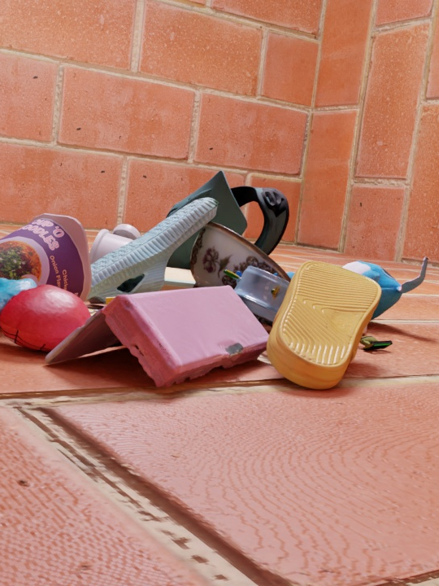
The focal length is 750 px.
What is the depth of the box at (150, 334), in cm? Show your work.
Edge pixels: (45, 356), (268, 335)
Actual size across the view ≈ 22.7 cm
Size in the image = √((268 − 45)² + (356 − 335)²) = 224 px
Depth = focal length × actual size / size in the image = 750 × 22.7 / 224 = 76.0 cm
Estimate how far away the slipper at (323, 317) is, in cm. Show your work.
Edge pixels: (347, 269), (297, 384)
Actual size across the view ≈ 13.7 cm
Size in the image = √((347 − 297)² + (384 − 269)²) = 125 px
Depth = focal length × actual size / size in the image = 750 × 13.7 / 125 = 82.2 cm
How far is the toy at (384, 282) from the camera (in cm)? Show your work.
Edge pixels: (342, 266), (427, 266)
Actual size across the view ≈ 13.1 cm
Size in the image = 427 − 342 = 85 px
Depth = focal length × actual size / size in the image = 750 × 13.1 / 85 = 115.6 cm
